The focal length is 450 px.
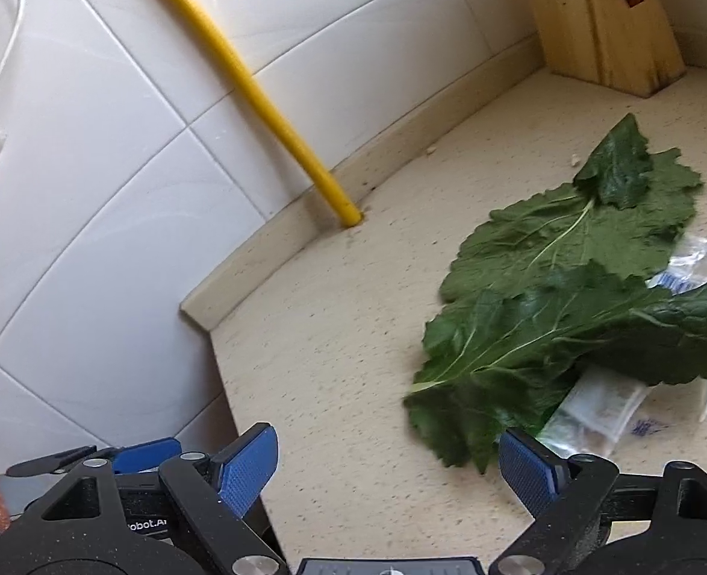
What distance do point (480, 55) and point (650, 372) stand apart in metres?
0.42

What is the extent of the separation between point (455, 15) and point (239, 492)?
0.50m

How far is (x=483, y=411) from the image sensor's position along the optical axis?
7.86 inches

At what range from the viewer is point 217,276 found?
438 millimetres

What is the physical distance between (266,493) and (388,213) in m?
0.27

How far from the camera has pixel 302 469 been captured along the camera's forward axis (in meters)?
0.27

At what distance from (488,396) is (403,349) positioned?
0.10 m

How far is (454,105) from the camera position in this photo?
46.2 cm

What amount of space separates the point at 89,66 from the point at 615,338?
436mm

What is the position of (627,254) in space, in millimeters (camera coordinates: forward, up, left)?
(228, 22, -157)

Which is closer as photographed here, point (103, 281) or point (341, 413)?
point (341, 413)

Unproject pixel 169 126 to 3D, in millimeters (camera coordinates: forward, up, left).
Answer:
(374, 149, 170)

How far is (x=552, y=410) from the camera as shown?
191 millimetres

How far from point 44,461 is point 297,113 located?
14.43 inches

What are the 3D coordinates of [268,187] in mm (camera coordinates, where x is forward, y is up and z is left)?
(438, 99, 84)

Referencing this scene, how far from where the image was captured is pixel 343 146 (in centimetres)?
45.0

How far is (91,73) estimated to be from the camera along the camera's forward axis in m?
0.32

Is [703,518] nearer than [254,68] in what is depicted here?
Yes

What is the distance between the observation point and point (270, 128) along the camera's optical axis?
39.7cm

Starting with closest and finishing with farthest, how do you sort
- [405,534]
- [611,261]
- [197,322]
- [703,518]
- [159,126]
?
[703,518], [405,534], [611,261], [159,126], [197,322]

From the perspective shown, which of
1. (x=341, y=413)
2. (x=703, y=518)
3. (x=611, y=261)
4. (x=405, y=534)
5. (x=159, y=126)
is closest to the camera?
(x=703, y=518)

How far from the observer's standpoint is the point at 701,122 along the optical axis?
274mm

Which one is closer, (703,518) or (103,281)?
(703,518)
